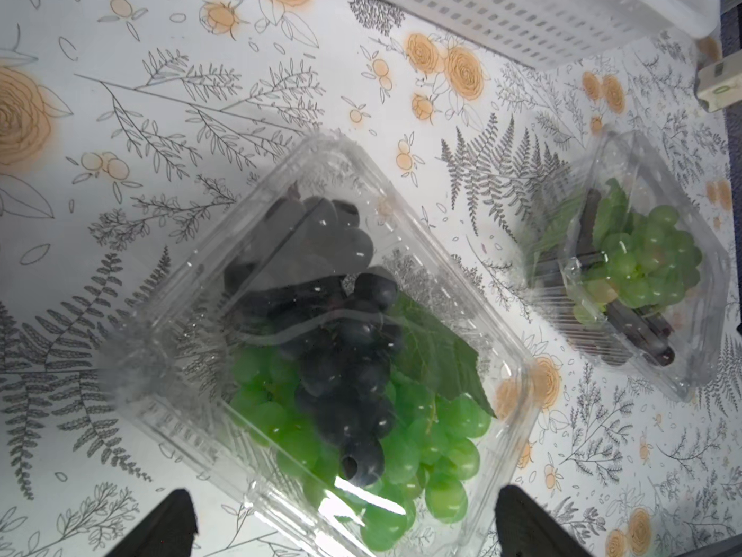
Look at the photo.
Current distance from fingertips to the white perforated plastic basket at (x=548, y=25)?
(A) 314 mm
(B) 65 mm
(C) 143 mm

A

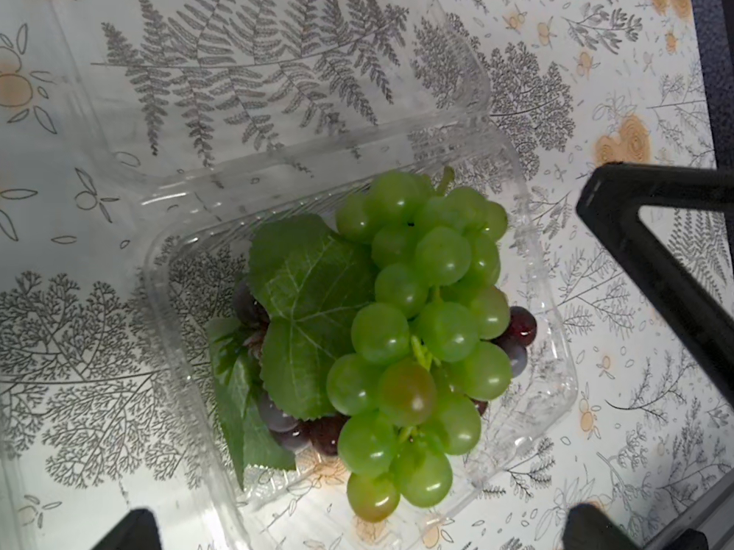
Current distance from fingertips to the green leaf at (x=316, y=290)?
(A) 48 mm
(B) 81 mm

B

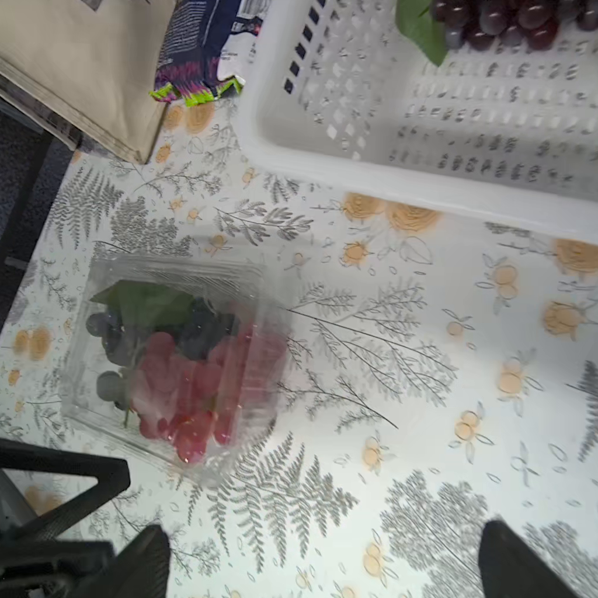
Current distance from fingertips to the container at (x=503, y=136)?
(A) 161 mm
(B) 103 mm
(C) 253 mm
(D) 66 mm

C

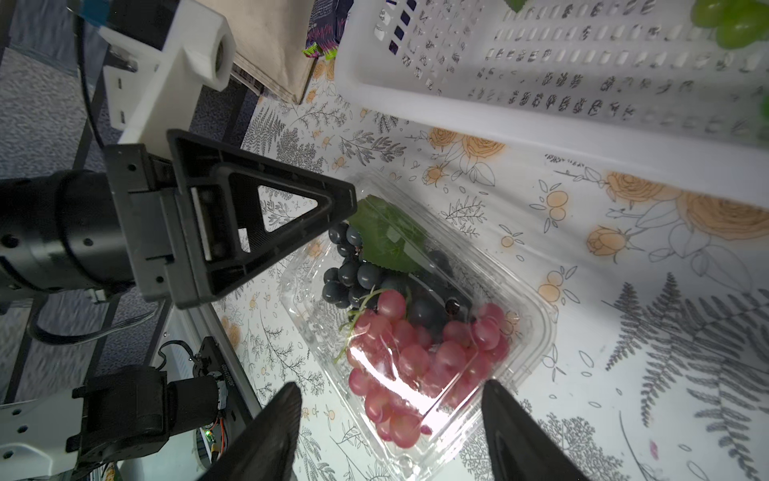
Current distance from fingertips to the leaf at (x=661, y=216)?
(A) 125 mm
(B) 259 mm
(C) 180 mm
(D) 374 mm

C

